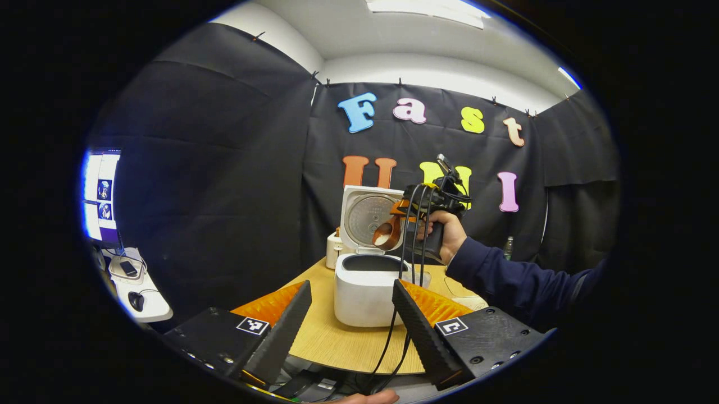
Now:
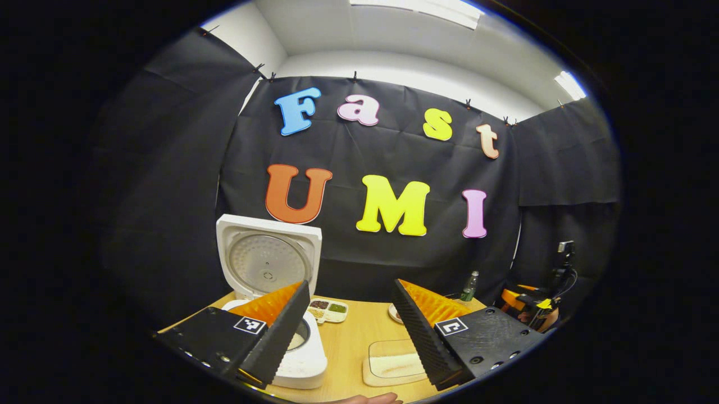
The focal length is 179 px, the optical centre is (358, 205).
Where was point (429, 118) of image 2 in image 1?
[465, 115]
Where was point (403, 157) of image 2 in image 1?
[448, 147]
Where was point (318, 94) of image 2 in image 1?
[374, 98]
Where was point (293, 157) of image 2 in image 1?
[363, 150]
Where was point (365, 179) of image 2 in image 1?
[422, 165]
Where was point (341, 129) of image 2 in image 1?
[398, 126]
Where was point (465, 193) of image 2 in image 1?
[499, 175]
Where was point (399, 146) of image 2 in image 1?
[444, 138]
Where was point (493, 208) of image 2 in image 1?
[523, 187]
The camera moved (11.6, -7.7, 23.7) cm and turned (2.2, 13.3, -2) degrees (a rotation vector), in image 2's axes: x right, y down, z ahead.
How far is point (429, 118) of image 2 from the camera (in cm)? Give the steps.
Match in image 1: (465, 115)
Lens distortion: too large to triangulate
Depth by eye: about 85.8 cm
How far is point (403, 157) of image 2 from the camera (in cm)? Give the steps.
Match in image 1: (448, 147)
Lens distortion: too large to triangulate
Depth by eye: about 83.3 cm
